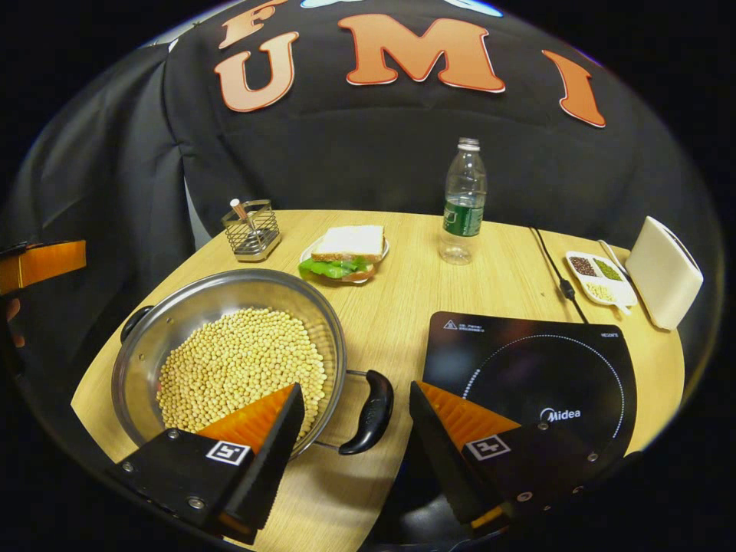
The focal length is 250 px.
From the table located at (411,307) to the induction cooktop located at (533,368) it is 18.2 cm.
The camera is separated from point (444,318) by 24.6 cm.
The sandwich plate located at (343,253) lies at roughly 37.7 cm from the camera.
